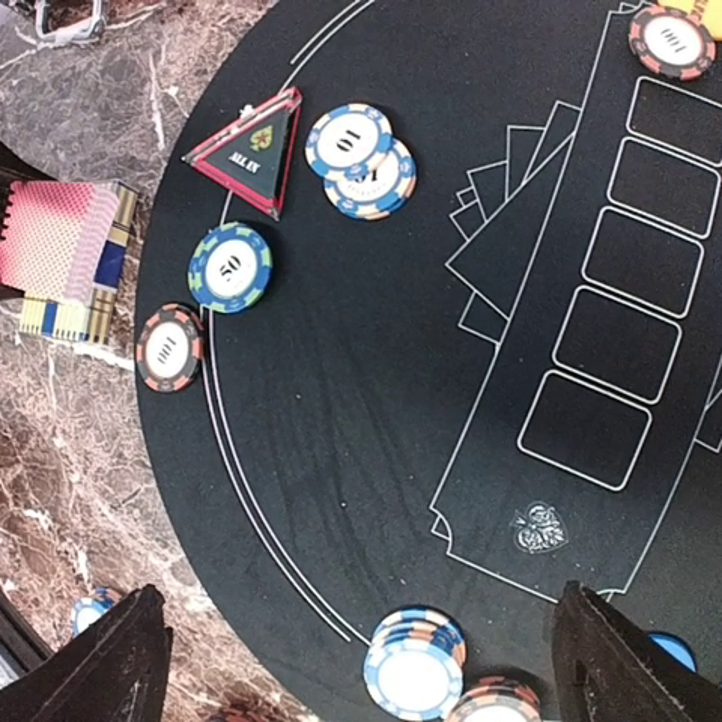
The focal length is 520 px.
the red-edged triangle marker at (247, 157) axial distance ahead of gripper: 7.6 inches
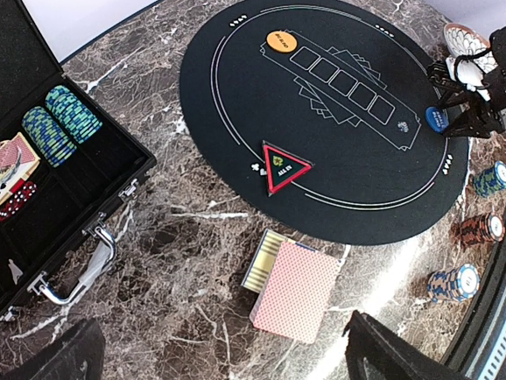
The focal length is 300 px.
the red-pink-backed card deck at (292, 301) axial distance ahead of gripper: 5.2 inches
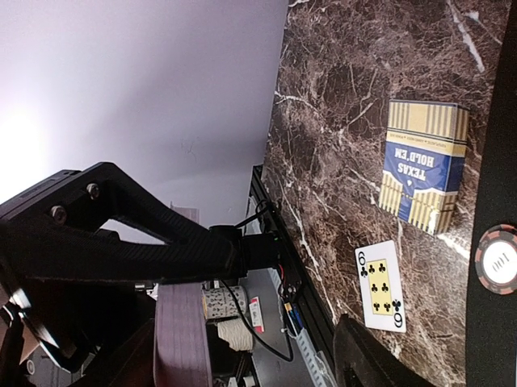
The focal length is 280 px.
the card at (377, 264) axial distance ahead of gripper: 5.1 inches
